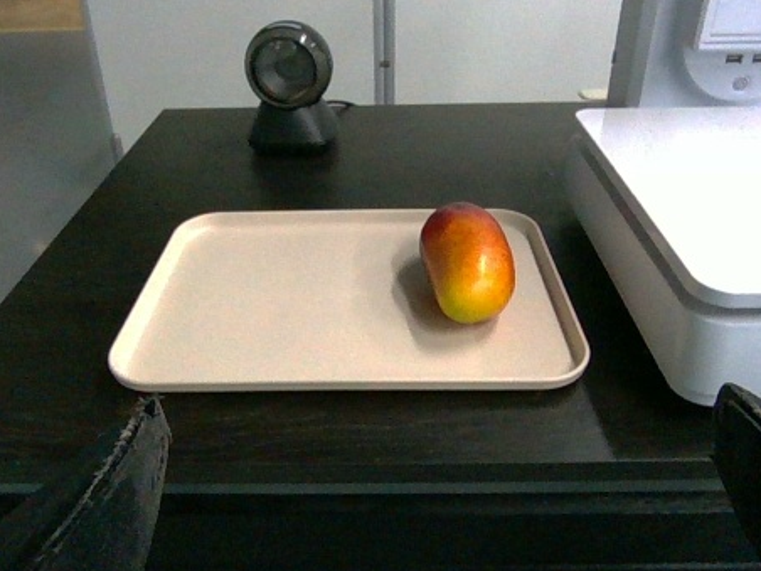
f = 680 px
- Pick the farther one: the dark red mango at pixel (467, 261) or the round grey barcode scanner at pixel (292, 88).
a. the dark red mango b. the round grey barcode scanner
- b
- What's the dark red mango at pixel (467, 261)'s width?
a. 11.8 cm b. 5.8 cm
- b
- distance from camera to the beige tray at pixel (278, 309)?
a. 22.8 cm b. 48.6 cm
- b
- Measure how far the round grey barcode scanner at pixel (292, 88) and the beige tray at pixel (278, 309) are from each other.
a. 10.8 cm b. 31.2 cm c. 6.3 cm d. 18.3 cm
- b
